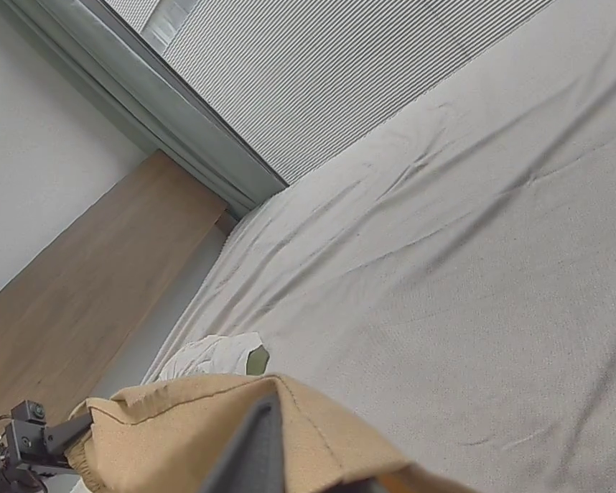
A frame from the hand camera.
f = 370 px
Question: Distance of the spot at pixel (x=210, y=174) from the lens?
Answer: around 1.466 meters

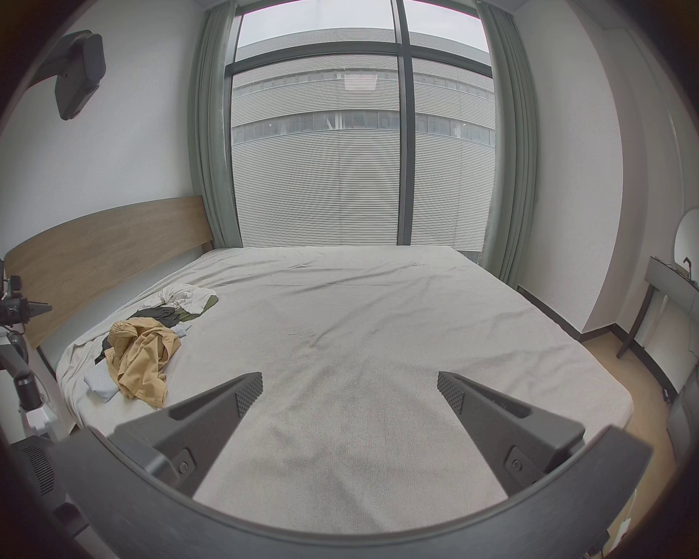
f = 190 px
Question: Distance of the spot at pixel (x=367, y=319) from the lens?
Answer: around 0.557 meters

